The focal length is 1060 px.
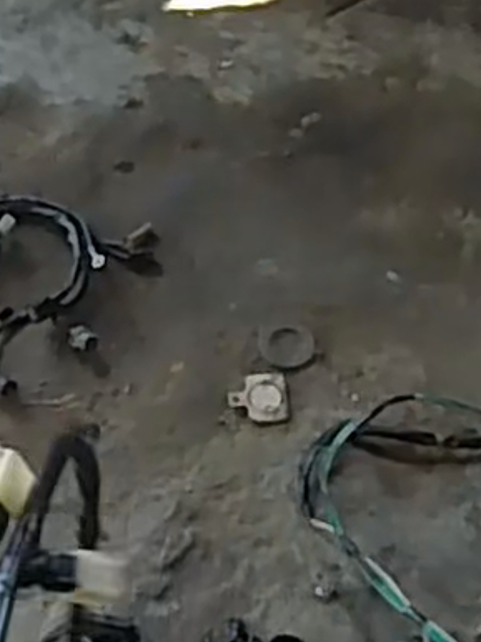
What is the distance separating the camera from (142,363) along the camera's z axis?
1.014m

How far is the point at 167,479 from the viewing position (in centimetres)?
94.2

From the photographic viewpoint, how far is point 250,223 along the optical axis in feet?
3.638

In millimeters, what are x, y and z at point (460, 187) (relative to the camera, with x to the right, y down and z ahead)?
(237, -145, 1156)

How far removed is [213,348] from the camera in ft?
3.343

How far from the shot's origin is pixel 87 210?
3.594 ft

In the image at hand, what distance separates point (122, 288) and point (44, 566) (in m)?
0.698

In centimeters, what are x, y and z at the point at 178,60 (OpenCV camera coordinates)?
(-7.2, -30.4, 123.8)

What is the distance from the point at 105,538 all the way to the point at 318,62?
0.630 metres

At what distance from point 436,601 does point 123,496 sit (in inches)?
11.03

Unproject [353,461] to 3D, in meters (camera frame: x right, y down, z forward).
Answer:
(0.102, 0.127, 0.960)

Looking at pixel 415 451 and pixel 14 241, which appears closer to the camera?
pixel 415 451

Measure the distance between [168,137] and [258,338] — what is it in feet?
0.936

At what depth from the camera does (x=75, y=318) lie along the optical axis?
102.9 centimetres

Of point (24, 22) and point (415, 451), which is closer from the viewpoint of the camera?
point (415, 451)

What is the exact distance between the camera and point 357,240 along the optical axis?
3.625 feet

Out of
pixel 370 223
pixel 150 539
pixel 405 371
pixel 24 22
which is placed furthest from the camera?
pixel 24 22

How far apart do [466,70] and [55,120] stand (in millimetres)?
480

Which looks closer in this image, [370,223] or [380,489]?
[380,489]

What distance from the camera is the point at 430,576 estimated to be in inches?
35.26

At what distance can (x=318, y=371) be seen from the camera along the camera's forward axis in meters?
1.018

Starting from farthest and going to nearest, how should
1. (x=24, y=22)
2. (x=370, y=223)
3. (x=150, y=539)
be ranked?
(x=24, y=22) → (x=370, y=223) → (x=150, y=539)

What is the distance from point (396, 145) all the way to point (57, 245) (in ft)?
1.305
